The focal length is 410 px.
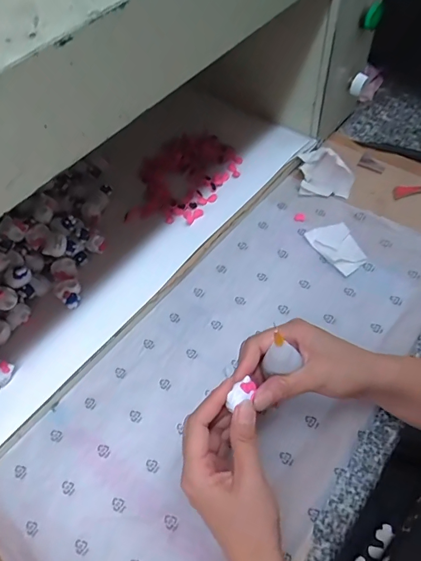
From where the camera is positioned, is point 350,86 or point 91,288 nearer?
point 91,288

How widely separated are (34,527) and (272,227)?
1.230ft

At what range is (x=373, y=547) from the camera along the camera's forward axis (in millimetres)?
350

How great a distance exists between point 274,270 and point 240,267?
0.122ft

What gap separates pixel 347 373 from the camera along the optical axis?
314mm

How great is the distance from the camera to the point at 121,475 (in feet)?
1.141

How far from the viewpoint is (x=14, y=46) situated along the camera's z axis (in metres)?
0.201

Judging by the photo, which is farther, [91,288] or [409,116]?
[409,116]

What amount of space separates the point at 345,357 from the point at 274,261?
0.167 m

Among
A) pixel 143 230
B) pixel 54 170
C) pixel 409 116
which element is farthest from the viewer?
pixel 409 116

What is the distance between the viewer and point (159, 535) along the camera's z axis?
0.319 meters

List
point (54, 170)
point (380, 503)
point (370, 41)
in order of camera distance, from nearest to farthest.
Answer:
point (54, 170) → point (380, 503) → point (370, 41)

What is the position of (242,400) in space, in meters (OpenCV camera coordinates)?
(0.023, 0.088, 0.299)

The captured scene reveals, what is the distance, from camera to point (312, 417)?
1.191 ft

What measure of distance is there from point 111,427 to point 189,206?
0.257 meters

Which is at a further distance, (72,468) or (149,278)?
(149,278)

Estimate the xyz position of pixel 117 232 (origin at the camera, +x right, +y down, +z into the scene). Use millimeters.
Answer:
(-107, -56, 474)

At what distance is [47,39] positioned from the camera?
0.668 ft

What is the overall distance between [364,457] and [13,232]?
0.395 metres

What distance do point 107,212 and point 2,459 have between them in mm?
276

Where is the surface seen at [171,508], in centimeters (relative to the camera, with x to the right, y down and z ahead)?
(-3.2, 18.4, 32.9)

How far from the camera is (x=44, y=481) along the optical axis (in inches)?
13.73

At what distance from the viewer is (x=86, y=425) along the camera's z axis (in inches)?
14.72
